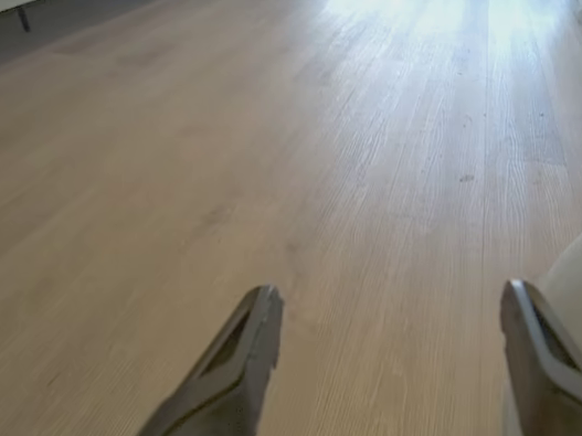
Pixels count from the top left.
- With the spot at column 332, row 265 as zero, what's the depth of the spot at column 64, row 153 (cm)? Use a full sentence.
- In this image, the spot at column 64, row 153 is behind the spot at column 332, row 265 by roughly 32.2 cm.
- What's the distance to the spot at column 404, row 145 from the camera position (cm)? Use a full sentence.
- The spot at column 404, row 145 has a depth from the camera of 116.8 cm.
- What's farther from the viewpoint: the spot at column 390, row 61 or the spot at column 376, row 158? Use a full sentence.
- Comparing how far the spot at column 390, row 61 and the spot at column 376, row 158 are from the camera, the farther is the spot at column 390, row 61.
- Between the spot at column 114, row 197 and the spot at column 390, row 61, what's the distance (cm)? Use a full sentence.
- Going straight from the spot at column 114, row 197 to the spot at column 390, row 61 covers 94.0 cm.
